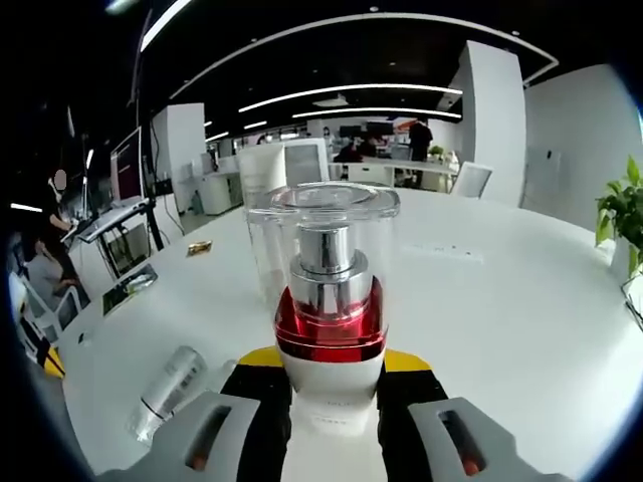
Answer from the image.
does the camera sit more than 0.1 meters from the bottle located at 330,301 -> no
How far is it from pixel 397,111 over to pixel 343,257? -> approximately 5.52 meters
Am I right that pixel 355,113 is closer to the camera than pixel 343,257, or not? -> no
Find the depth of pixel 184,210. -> approximately 3.47 meters
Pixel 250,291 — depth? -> approximately 0.28 meters
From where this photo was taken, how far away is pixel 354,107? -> approximately 4.29 meters
